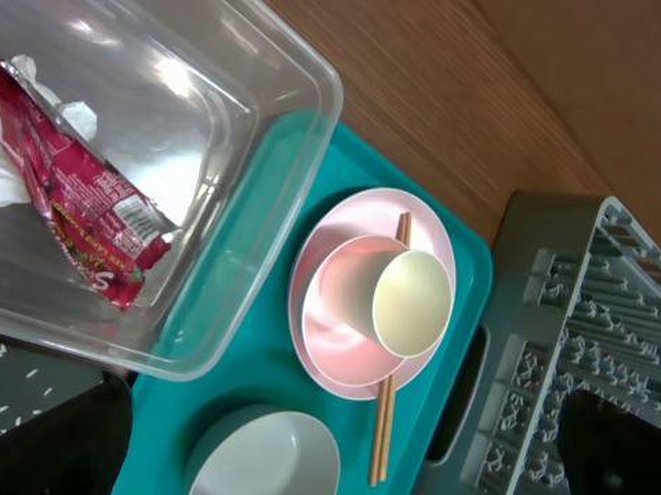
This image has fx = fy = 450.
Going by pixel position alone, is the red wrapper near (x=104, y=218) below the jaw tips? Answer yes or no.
no

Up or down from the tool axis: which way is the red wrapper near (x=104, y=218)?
down

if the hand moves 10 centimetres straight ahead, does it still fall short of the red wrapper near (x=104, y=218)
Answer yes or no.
yes

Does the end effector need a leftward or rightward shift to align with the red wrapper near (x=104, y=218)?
left

